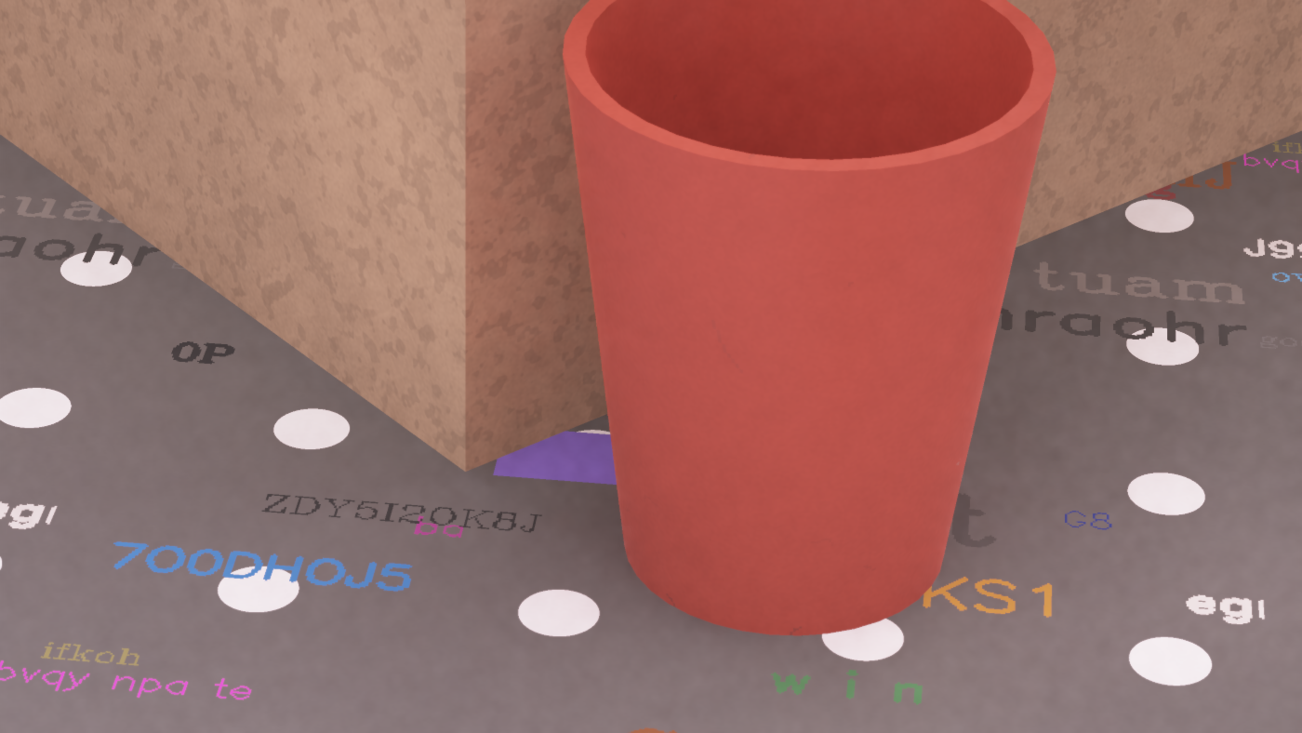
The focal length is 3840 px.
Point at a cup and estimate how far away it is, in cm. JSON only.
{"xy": [798, 284], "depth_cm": 49.4}
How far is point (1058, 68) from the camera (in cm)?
61.5
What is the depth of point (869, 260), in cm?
49.3
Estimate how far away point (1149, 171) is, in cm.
64.2
